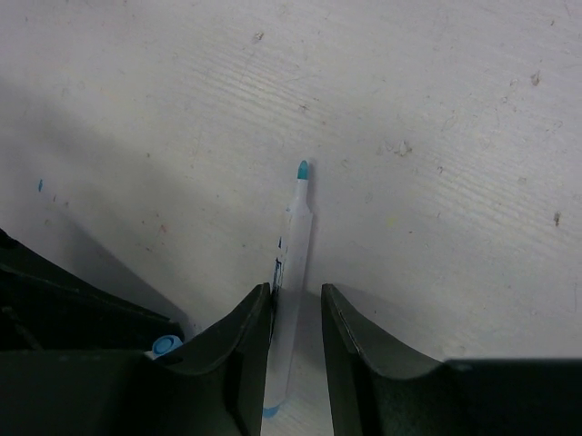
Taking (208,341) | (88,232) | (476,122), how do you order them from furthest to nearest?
(88,232), (476,122), (208,341)

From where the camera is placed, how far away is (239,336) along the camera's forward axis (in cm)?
9.1

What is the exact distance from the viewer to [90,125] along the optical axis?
0.553 ft

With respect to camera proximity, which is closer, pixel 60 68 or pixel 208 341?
pixel 208 341

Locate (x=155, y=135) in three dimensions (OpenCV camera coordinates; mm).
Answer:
(-64, -40, 161)

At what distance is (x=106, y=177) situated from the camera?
0.17m

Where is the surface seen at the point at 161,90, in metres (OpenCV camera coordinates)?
(-0.061, -0.059, 0.157)

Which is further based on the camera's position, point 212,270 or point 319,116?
point 212,270

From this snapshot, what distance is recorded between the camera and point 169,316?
0.17 m

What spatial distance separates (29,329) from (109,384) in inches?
5.42

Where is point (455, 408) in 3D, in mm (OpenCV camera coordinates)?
(16, 19, 37)

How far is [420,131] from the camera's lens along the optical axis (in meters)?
0.13

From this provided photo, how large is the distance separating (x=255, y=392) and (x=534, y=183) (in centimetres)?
11.9

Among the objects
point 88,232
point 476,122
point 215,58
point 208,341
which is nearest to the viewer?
point 208,341

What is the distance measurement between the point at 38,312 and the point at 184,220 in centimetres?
6.6

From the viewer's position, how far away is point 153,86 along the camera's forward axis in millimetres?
158

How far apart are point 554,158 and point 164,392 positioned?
14.1 cm

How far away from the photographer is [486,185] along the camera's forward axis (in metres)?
0.13

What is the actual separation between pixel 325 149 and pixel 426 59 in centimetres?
4.9

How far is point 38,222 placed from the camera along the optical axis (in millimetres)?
184

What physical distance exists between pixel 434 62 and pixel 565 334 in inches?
4.41

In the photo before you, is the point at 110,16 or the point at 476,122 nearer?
the point at 476,122

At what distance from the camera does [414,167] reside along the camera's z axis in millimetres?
136
